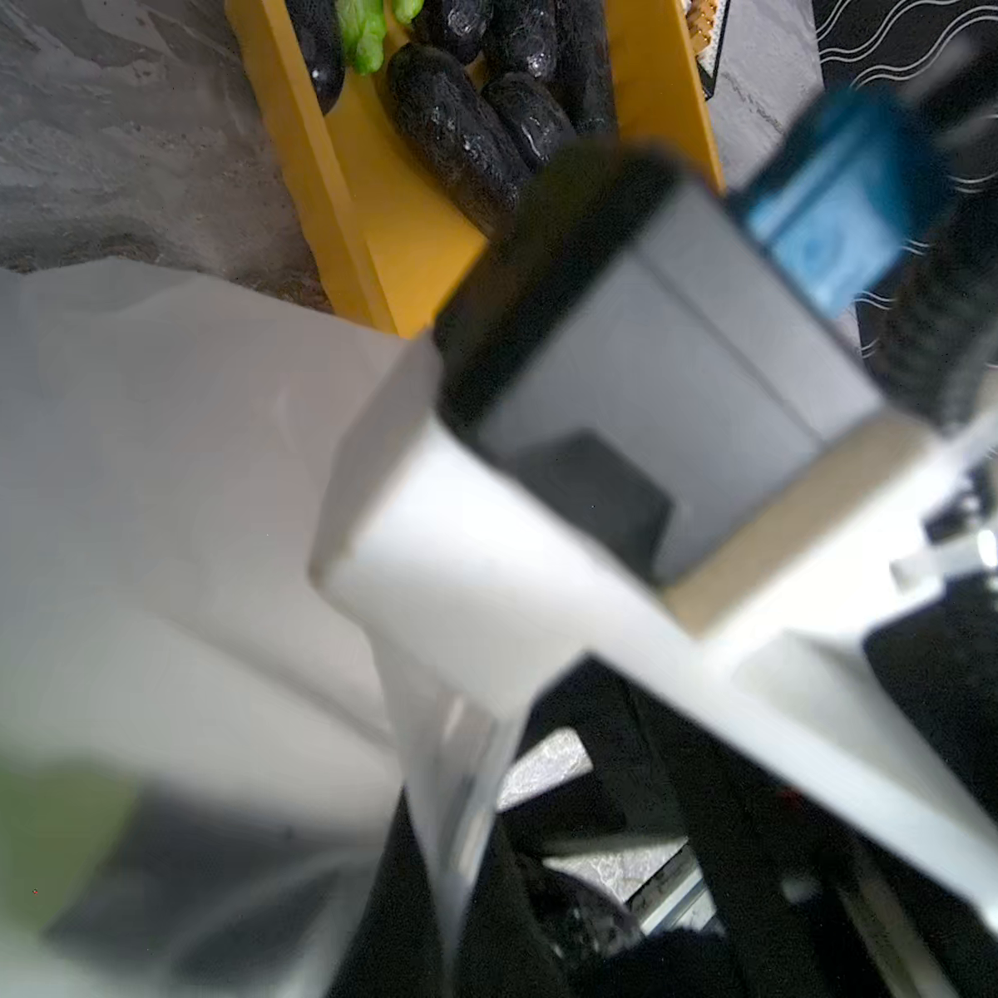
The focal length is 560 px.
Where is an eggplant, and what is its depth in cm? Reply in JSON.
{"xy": [455, 133], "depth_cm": 26.9}
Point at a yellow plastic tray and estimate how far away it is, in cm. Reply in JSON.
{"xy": [333, 168], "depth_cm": 19.4}
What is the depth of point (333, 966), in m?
0.234
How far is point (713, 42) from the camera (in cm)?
42.6
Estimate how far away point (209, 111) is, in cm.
24.0
